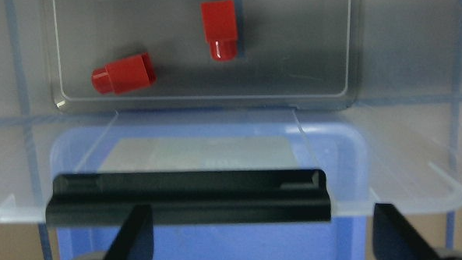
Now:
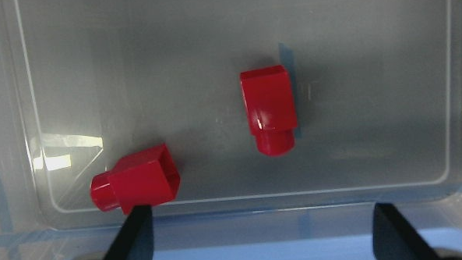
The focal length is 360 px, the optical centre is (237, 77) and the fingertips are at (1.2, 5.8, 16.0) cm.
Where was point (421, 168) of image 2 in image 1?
[328, 85]
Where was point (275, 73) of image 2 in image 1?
[226, 3]
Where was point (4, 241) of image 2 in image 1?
[21, 121]
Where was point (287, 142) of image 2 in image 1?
[231, 51]
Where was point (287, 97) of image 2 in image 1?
[232, 18]
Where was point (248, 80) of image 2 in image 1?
[206, 7]
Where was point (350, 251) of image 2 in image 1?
[273, 132]
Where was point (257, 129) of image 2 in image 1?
[211, 39]
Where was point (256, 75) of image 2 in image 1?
[213, 4]
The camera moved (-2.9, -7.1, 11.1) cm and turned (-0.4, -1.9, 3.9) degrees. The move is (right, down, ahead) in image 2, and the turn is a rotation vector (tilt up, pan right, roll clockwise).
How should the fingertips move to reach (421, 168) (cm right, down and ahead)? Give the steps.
In image 1: (328, 85)
Lens distortion: small
Corrected for the turn = (328, 85) rotated by (0.4, 1.9, -3.9) degrees = (341, 76)
Shift in y = 76 - 168 = -92 px
Pixels from centre = 76 - 77 = -1 px
Depth = (focal length * move down - pixels from centre * move ahead) / shift = (360 * (-7.1) - (-1) * 11.1) / (-92) = (-2556 - (-11.1)) / (-92) = -2544.9 / (-92) = 27.7 cm
Right of the camera = (x - centre x) * depth / focal length = (421 - 237) * 27.7 / 360 = 14.2 cm
Down from the camera = (y - centre y) * depth / focal length = (168 - 77) * 27.7 / 360 = 7.0 cm
From the fingertips = (right, down, depth) - fingertips = (14.2, 7.0, 27.7) - (1.2, 5.8, 16.0) = (13.0, 1.2, 11.7) cm
If I closed now, would that point be between the fingertips? no
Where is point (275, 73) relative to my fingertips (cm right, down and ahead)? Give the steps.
In image 1: (226, 3)
Lens distortion: small
Corrected for the turn = (226, 3) rotated by (0.4, 1.9, -3.9) degrees = (233, 1)
Shift in y = 1 - 73 = -72 px
Pixels from centre = 1 - 77 = -76 px
Depth = (focal length * move down - pixels from centre * move ahead) / shift = (360 * (-7.1) - (-76) * 11.1) / (-72) = (-2556 - (-843.6)) / (-72) = -1712.4 / (-72) = 23.8 cm
Right of the camera = (x - centre x) * depth / focal length = (275 - 237) * 23.8 / 360 = 2.5 cm
Down from the camera = (y - centre y) * depth / focal length = (73 - 77) * 23.8 / 360 = -0.3 cm
From the fingertips = (right, down, depth) - fingertips = (2.5, -0.3, 23.8) - (1.2, 5.8, 16.0) = (1.3, -6.1, 7.8) cm
If I closed now, would that point be between the fingertips? no
